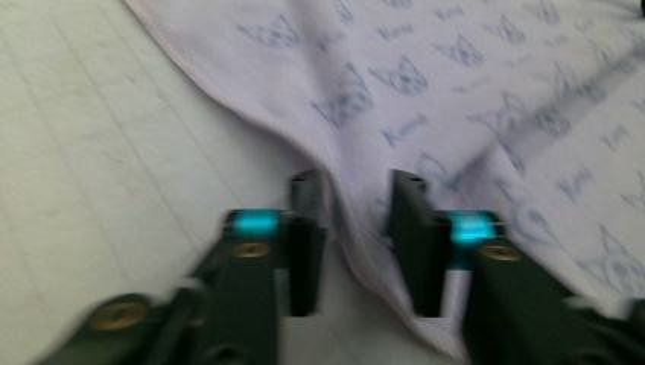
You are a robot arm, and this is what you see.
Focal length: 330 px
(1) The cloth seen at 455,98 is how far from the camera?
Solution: 162 mm.
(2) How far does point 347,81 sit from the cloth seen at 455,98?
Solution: 59 mm.
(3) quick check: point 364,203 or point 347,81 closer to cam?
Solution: Point 364,203.
